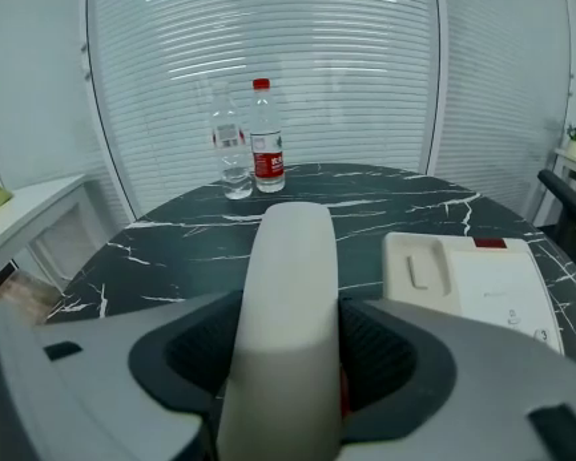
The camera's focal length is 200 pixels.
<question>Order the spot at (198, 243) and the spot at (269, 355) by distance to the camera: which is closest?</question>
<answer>the spot at (269, 355)</answer>
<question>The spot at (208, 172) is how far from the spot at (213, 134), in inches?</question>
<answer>roughly 11.7 inches</answer>
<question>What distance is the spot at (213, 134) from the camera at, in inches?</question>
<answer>roughly 12.6 inches</answer>
